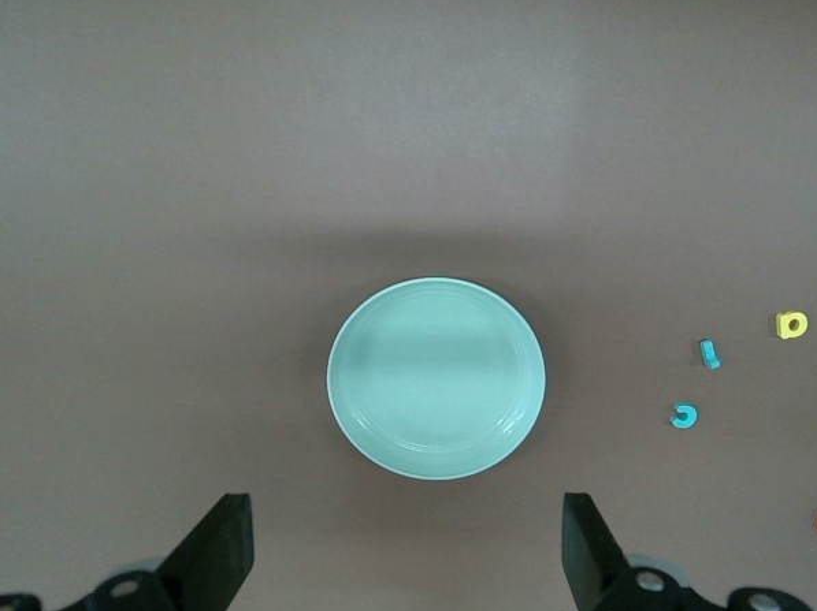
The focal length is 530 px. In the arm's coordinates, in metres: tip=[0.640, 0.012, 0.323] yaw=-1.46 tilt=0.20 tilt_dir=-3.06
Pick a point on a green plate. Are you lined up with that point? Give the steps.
Green plate: pixel (435, 364)
Going straight down, the gripper lands at: (431, 278)
Gap right in the image ≈ 0.001 m
Gap up in the image ≈ -0.086 m
Image right, in the arm's axes = (cos(yaw), sin(yaw)) = (cos(-1.46), sin(-1.46)) = (0.111, -0.994)
Image up, in the arm's axes = (-sin(yaw), cos(yaw)) = (0.994, 0.111)
Move = gap right × image right + gap up × image up = 0.001 × (0.111, -0.994) + (-0.086) × (0.994, 0.111) = (-0.085, -0.011) m
Goal = tip + move = (0.640, 0.012) + (-0.085, -0.011) = (0.555, 0.001) m
Distance to move = √((-0.085)² + (-0.011)²) = 0.086 m
Lined up (within 0.02 m)? 0.086 ≥ 0.02, so no
